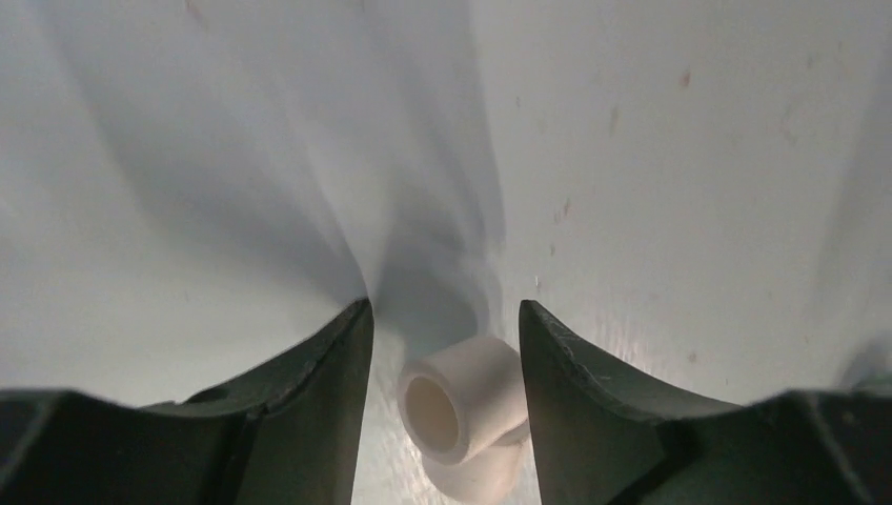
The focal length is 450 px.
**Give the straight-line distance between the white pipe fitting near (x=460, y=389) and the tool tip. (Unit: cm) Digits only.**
2.9

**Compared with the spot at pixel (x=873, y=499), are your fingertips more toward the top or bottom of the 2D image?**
top

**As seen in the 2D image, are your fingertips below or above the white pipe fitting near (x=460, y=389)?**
above

